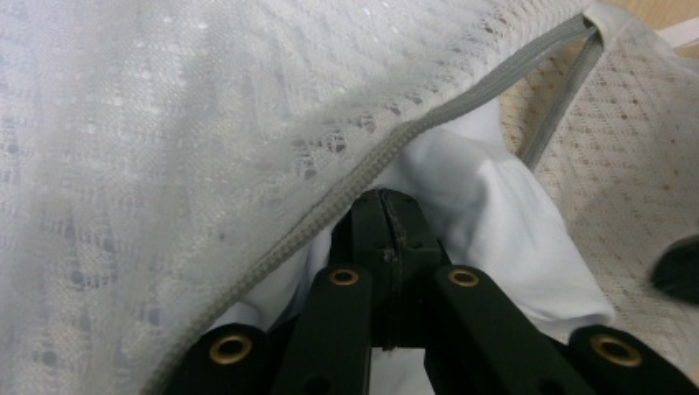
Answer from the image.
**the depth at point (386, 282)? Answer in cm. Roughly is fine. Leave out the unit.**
8

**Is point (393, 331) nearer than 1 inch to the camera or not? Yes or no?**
no

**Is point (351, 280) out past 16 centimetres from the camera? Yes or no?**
no

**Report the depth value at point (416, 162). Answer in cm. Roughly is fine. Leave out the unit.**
12

